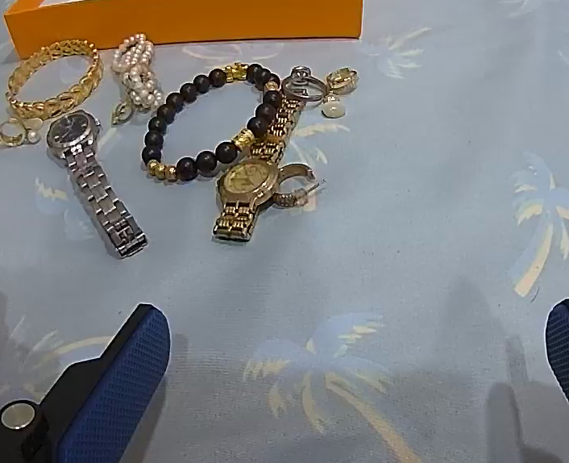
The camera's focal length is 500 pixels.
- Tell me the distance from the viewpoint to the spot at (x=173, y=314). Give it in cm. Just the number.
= 15.1
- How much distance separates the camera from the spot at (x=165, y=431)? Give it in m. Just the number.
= 0.128
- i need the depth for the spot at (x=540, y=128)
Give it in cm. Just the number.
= 18.6
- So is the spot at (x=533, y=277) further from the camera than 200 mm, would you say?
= no
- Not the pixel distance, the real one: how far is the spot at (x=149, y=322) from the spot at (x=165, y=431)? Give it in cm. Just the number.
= 3.8
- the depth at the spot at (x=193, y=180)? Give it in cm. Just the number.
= 18.7
